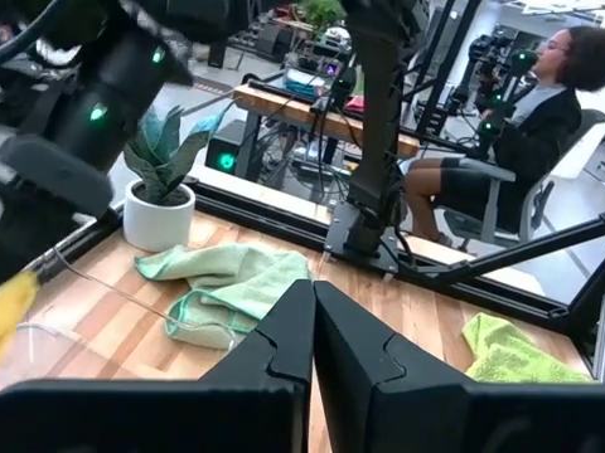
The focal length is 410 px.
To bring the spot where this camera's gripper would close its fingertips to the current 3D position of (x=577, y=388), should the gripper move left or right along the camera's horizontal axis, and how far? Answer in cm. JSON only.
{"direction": "right", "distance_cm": 2.0}

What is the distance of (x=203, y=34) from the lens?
0.875 ft

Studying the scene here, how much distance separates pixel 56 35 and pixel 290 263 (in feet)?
1.384

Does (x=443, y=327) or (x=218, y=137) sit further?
(x=218, y=137)

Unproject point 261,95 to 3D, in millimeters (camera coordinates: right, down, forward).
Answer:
(-179, -567, 1757)

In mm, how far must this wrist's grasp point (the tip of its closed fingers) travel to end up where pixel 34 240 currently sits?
213

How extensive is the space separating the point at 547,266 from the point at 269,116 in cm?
233.1

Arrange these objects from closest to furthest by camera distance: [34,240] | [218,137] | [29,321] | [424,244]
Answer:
[34,240], [29,321], [424,244], [218,137]

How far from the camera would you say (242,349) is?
0.067 metres

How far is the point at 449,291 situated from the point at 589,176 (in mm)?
5261

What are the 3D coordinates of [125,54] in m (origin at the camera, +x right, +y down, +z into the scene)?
(-0.113, -0.109, 0.253)

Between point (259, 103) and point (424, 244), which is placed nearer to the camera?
point (424, 244)

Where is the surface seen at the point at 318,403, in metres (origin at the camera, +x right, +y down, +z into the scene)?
(0.016, 0.190, 0.435)

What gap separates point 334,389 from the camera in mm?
80

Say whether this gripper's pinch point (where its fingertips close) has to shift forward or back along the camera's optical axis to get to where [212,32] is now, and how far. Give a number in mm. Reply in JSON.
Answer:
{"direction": "forward", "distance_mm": 158}

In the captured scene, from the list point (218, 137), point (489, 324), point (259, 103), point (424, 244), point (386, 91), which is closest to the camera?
point (386, 91)

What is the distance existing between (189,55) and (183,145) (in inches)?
9.26

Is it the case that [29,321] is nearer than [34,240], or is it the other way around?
[34,240]

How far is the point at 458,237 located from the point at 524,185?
39.9 cm

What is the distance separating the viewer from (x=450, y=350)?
1.880 feet

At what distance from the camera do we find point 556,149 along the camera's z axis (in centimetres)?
190.2

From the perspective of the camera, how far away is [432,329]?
60.5 centimetres

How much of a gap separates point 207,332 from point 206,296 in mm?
45

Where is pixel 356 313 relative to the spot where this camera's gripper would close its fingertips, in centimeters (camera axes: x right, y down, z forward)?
(0.6, -0.3, -2.8)

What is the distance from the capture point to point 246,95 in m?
1.735

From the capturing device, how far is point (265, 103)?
5.697 feet

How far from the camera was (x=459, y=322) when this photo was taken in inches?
25.06
